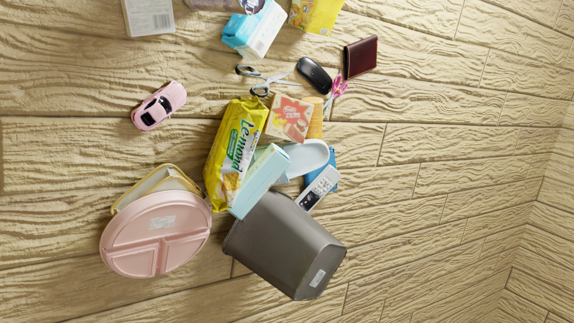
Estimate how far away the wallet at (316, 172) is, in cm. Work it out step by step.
Endpoints: (330, 146), (330, 191)
Physical size ≈ 12.7 cm
Size in pixels = 191 − 146 = 45 px
Focal length ≈ 410 px
Distance = focal length × physical size / size in pixels = 410 × 12.7 / 45 = 115.7 cm
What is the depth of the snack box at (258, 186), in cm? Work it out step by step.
Endpoints: (283, 150), (229, 212)
Physical size ≈ 18.3 cm
Size in pixels = √((283 − 229)² + (212 − 150)²) = 82 px
Distance = focal length × physical size / size in pixels = 410 × 18.3 / 82 = 91.5 cm
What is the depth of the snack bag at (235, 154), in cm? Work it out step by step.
Endpoints: (255, 96), (212, 212)
Physical size ≈ 26.2 cm
Size in pixels = √((255 − 212)² + (212 − 96)²) = 124 px
Distance = focal length × physical size / size in pixels = 410 × 26.2 / 124 = 86.6 cm
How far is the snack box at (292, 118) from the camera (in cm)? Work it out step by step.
Endpoints: (294, 98), (283, 139)
Physical size ≈ 9.9 cm
Size in pixels = √((294 − 283)² + (139 − 98)²) = 42 px
Distance = focal length × physical size / size in pixels = 410 × 9.9 / 42 = 96.6 cm
